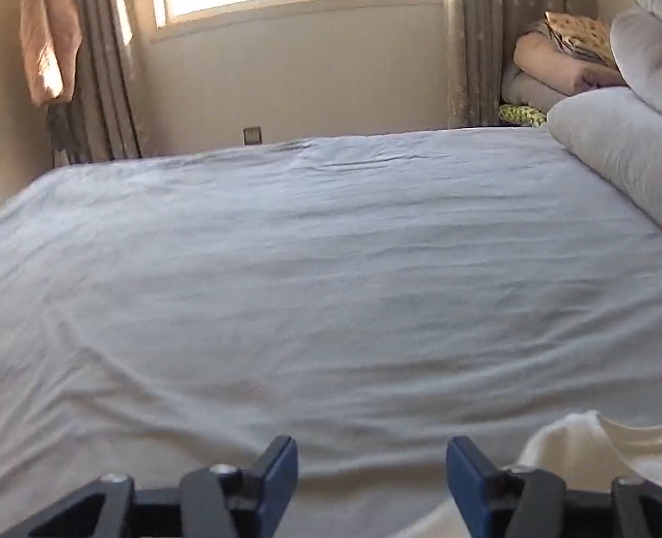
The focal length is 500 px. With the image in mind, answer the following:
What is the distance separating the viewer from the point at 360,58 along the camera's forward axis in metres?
2.167

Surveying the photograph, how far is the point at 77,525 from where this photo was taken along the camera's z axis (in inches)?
2.98

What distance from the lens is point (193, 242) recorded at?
0.728 meters

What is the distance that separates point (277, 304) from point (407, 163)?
0.544 m

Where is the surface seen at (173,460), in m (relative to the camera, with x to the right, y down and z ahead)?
(-0.120, 0.139, 0.338)

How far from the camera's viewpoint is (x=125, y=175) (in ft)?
3.950

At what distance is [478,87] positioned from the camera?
2057mm

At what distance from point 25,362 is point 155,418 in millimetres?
228

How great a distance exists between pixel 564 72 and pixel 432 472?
5.243ft

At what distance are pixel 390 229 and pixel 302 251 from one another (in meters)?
0.127

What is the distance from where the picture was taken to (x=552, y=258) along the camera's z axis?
55.7cm

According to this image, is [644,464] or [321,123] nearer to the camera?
[644,464]

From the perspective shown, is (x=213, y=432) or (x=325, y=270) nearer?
(x=213, y=432)

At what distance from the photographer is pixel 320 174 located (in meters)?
0.973

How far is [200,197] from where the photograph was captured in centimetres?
94.5

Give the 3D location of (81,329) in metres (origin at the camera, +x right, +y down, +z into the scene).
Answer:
(-0.295, 0.063, 0.532)

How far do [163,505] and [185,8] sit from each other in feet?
8.433

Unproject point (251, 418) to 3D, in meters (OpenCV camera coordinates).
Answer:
(-0.063, 0.114, 0.372)

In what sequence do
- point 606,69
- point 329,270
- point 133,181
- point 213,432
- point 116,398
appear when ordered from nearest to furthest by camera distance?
1. point 213,432
2. point 116,398
3. point 329,270
4. point 133,181
5. point 606,69

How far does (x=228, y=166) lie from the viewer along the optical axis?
44.50 inches

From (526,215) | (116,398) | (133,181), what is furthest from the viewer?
(133,181)

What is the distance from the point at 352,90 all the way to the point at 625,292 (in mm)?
1959
